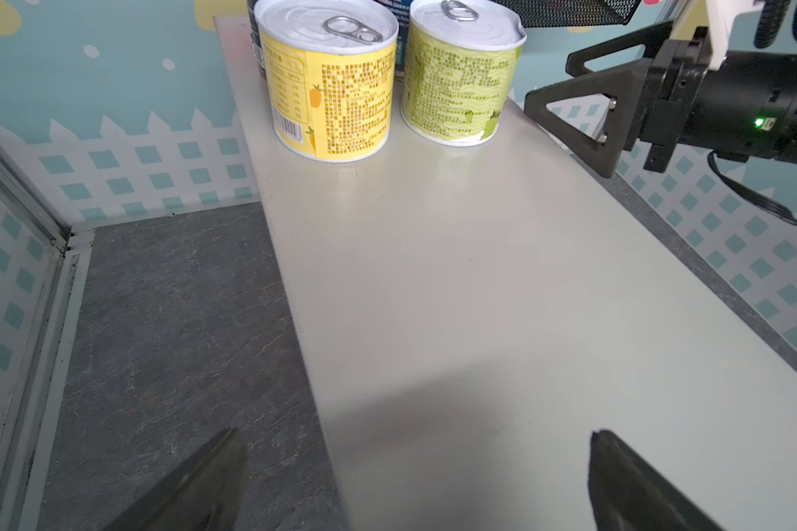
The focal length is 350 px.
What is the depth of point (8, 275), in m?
0.491
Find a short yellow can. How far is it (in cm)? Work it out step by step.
Pixel: (327, 31)
Edge pixels: (266, 74), (393, 74)
Apparent size = 393 - 266 = 127 px
True size ≈ 6.7 cm
Distance from the camera = focal length * true size / apparent size = 350 * 6.7 / 127 = 18.5 cm
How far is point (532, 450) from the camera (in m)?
0.128
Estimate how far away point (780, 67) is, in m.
0.203
